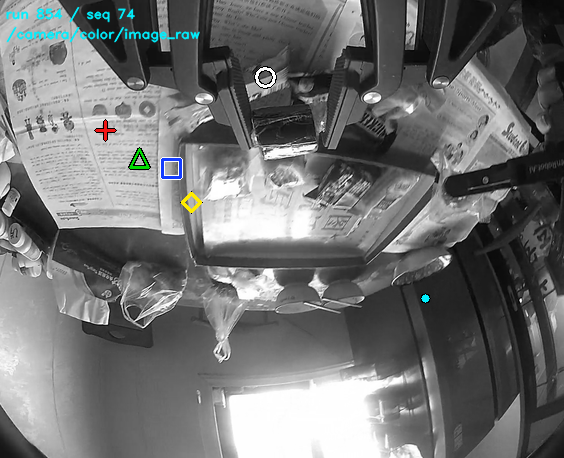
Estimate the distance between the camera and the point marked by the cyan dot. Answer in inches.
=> 34.2 inches
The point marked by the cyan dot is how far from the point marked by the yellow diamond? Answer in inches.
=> 40.0 inches
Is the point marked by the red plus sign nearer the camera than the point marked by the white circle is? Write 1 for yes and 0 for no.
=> 0
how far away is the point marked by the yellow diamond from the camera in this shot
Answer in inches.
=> 10.2 inches
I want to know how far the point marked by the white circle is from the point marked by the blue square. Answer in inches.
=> 5.9 inches
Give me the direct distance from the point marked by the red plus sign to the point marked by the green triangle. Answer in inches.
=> 2.1 inches
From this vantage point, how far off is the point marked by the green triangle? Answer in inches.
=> 8.6 inches
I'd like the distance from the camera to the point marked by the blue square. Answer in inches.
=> 9.2 inches
